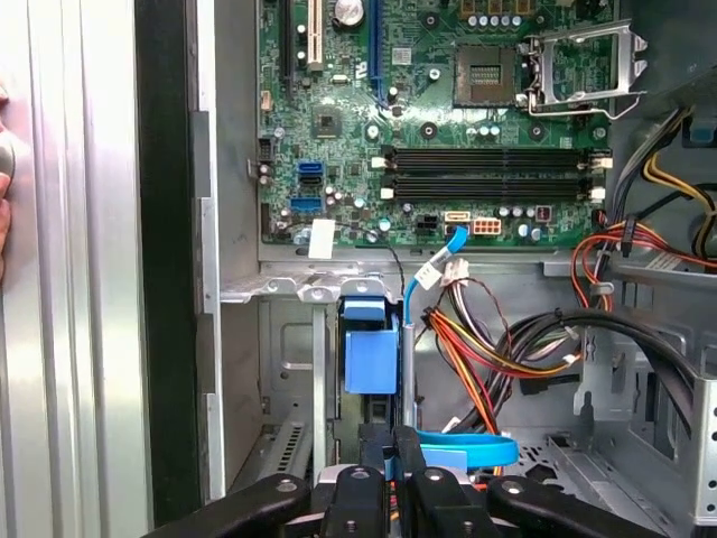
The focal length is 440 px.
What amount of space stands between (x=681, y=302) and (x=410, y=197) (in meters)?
0.169

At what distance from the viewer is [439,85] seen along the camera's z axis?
30.7cm

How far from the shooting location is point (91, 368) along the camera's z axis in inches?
13.79

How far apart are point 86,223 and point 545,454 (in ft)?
1.268

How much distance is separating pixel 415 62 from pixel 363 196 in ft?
0.327

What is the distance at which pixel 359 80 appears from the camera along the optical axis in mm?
309

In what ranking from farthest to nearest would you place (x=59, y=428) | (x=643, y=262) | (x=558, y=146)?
(x=59, y=428), (x=558, y=146), (x=643, y=262)

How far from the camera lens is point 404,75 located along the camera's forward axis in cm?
30.8

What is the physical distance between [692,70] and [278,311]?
297mm

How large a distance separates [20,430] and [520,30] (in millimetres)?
487

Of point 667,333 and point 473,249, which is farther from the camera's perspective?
point 473,249

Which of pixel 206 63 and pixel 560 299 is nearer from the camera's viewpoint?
pixel 206 63

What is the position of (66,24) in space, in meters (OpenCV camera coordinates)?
(-0.215, -0.185, 0.323)

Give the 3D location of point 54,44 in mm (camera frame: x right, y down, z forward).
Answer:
(-226, -171, 325)

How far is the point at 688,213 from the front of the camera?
0.319m

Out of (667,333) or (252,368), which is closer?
(667,333)

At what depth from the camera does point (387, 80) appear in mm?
308

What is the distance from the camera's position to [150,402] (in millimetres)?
169

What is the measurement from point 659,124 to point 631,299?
12.5 cm

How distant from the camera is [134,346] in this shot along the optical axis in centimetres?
34.9

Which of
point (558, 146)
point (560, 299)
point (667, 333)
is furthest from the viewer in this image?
point (560, 299)

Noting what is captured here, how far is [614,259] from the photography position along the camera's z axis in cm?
29.6

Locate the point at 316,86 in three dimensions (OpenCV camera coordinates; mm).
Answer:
(-30, -132, 309)
